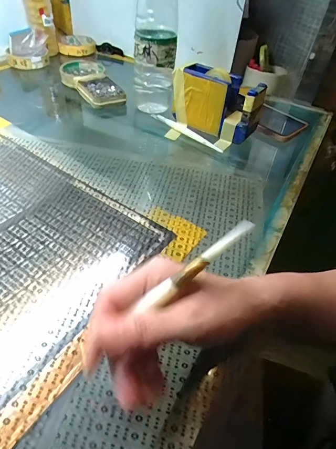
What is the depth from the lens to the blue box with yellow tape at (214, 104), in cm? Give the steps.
Edges: (173, 88), (261, 115)
Actual size across the view ~ 14.0 cm
Size in the image = sqrt((261 - 173)**2 + (115 - 88)**2) = 92 px
Focal length ~ 320 px
Depth = focal length * actual size / size in the image = 320 * 14.0 / 92 = 48.7 cm
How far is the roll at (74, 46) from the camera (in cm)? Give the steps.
Edges: (57, 44), (95, 48)
Actual size across the view ~ 8.8 cm
Size in the image = sqrt((95 - 57)**2 + (48 - 44)**2) = 38 px
Depth = focal length * actual size / size in the image = 320 * 8.8 / 38 = 74.1 cm
